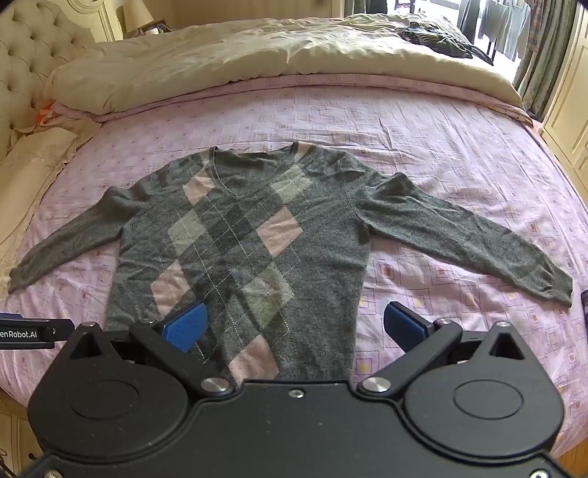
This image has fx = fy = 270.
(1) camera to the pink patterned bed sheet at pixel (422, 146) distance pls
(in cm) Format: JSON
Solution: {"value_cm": 49.6}
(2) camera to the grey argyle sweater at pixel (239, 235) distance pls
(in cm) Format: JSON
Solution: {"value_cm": 39.8}
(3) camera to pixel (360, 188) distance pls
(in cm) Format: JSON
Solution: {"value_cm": 42.9}
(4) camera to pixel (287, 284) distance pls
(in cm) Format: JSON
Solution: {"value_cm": 34.7}
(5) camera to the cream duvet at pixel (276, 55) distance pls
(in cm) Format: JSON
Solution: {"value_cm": 62.3}
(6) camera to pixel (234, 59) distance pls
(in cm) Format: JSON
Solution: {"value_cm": 62.3}
